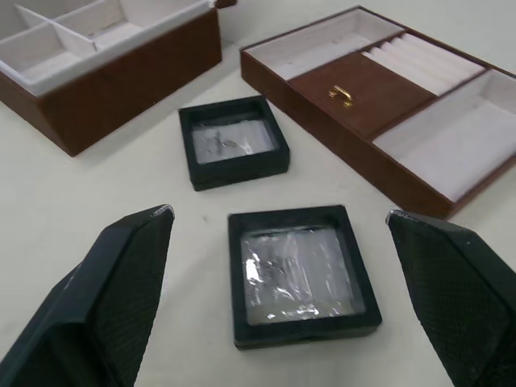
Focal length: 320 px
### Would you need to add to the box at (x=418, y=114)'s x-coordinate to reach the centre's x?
no

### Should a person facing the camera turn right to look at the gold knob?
no

